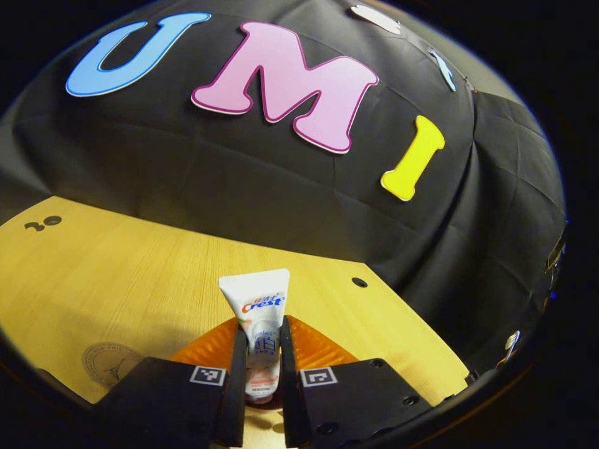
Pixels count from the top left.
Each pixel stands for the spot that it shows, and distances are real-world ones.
The point at (384, 109) is how far from the point at (361, 333)? 0.593 m
If I'm looking through this camera, how far away is the point at (121, 178)? 0.307 m
How far apart are the point at (121, 178) and the point at (369, 332) in real space, point to point? 0.663 m
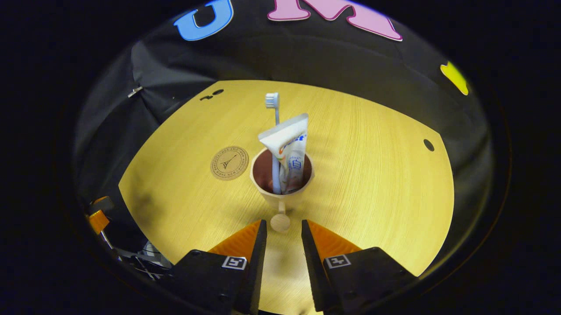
The point at (194, 250) is how far from the point at (165, 177)? 0.339 m
If I'm looking through this camera, how far away is the point at (194, 250)? 0.066 m
How far apart are the point at (275, 228) and the point at (299, 99) in real space, point to point? 0.416 m
